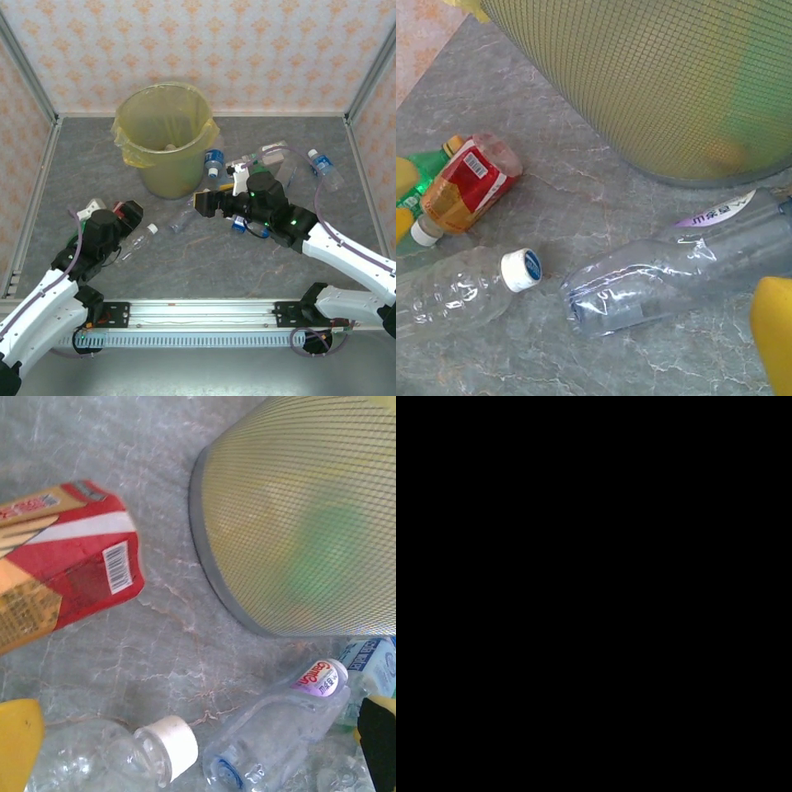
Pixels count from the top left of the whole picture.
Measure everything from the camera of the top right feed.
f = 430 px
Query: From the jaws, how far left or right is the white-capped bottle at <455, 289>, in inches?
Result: 3.0 inches to the left
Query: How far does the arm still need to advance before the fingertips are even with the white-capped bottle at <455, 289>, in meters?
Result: ~0.232 meters
